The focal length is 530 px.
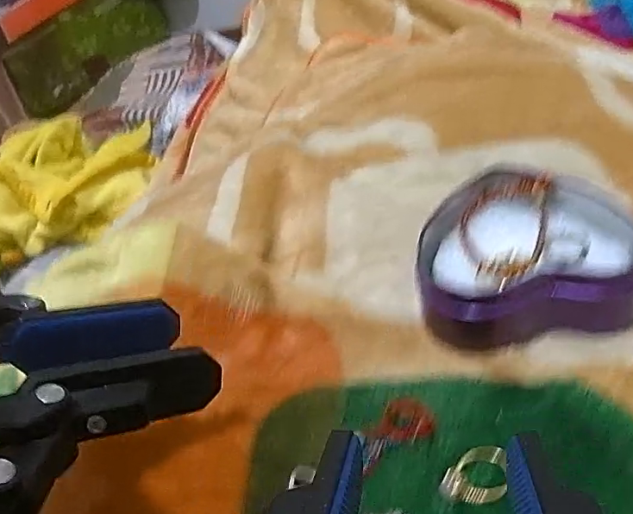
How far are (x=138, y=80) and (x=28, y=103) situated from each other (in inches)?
34.33

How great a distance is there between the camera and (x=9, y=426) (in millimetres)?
97

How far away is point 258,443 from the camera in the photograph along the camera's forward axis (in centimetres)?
19.2

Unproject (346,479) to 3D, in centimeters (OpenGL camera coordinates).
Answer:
(0.5, -4.3, -9.7)

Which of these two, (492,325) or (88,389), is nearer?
(88,389)

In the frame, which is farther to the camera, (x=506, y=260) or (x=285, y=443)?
(x=506, y=260)

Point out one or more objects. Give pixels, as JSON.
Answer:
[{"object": "gold ring", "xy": [479, 476]}]

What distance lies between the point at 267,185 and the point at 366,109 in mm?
95

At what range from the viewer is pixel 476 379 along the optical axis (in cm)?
19.9

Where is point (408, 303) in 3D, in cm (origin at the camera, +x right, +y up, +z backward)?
(4.2, -2.1, -24.2)

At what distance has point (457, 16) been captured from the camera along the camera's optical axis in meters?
0.547

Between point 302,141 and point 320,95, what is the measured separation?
0.536 feet

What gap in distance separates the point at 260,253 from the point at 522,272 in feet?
0.463

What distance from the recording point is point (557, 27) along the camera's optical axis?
0.601 meters

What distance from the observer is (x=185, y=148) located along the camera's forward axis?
0.622 meters

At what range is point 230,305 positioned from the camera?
255 millimetres

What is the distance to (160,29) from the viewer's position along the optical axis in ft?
5.835

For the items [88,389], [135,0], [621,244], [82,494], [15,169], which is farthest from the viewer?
[135,0]
